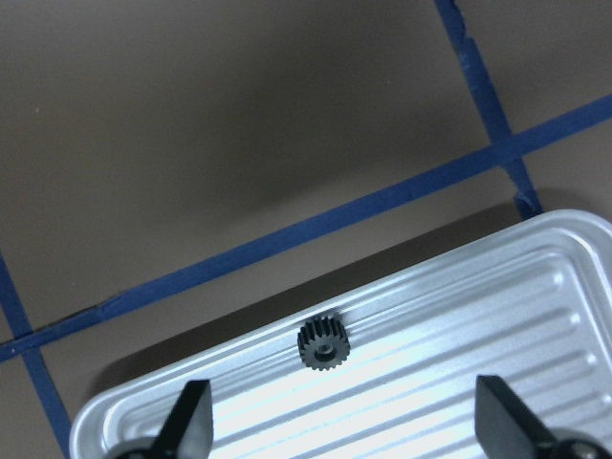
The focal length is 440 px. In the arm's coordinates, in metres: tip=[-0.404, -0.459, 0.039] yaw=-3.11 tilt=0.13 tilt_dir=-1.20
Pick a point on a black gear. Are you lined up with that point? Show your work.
Black gear: pixel (323, 344)
Going straight down, the gripper lands at: (339, 367)
Error right in the image: about -0.007 m
Error up in the image: about 0.009 m
Image right, in the arm's axes = (cos(yaw), sin(yaw)) = (cos(-3.11), sin(-3.11)) = (-1.000, -0.032)
Image up, in the arm's axes = (-sin(yaw), cos(yaw)) = (0.032, -1.000)
Move = error right * image right + error up * image up = -0.007 * (-1.000, -0.032) + 0.009 * (0.032, -1.000) = (0.007, -0.009) m
New position = tip + move = (-0.404, -0.459) + (0.007, -0.009) = (-0.397, -0.468) m
Length of the move = sqrt(0.007^2 + (-0.009)^2) = 0.011 m
Lined up (within 0.02 m)? 0.011 < 0.02, so yes
